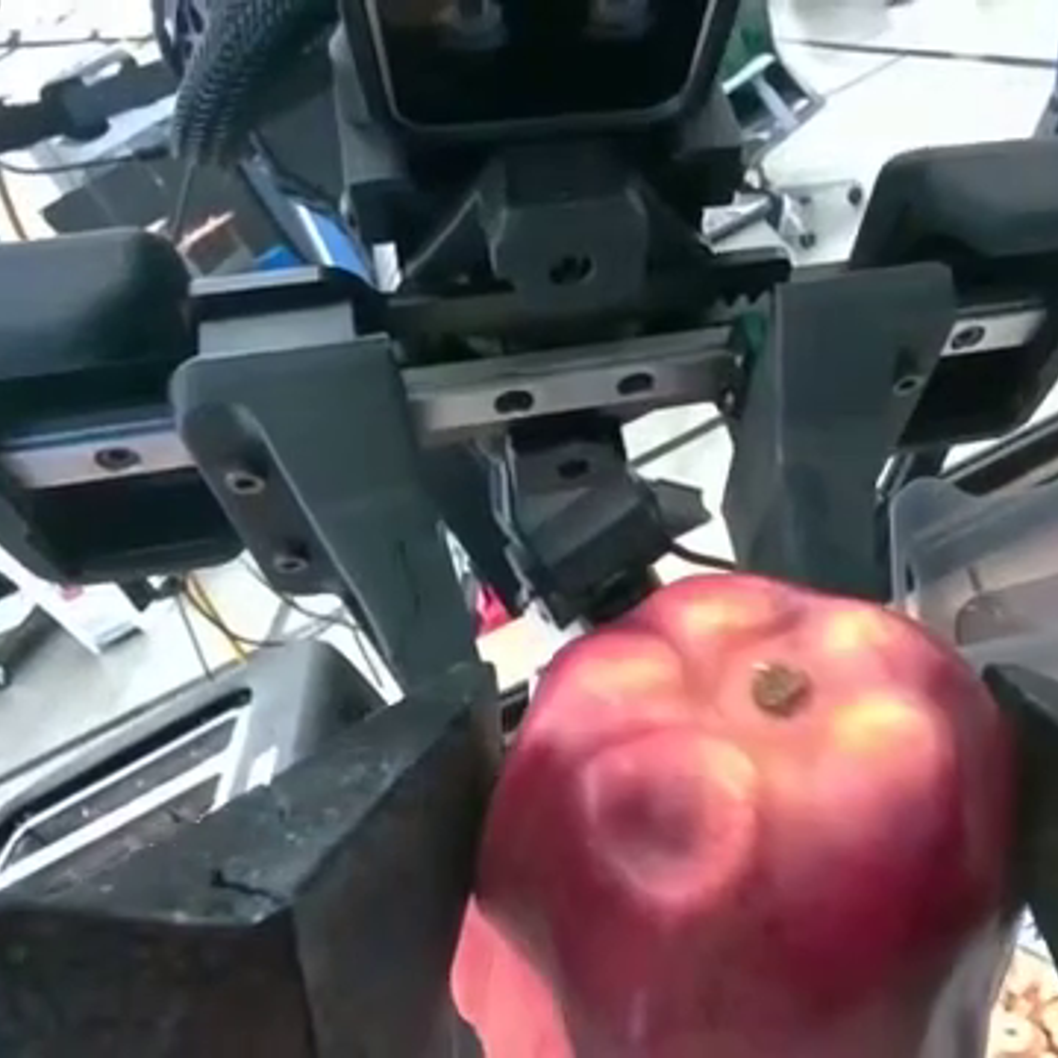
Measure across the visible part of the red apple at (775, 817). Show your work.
Actual size ~ 4.8 cm
Endpoints: (489, 817), (1012, 817)
Apparent size = 1012 - 489 = 523 px
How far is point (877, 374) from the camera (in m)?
0.139
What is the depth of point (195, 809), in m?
0.419
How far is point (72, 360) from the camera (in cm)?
11.9
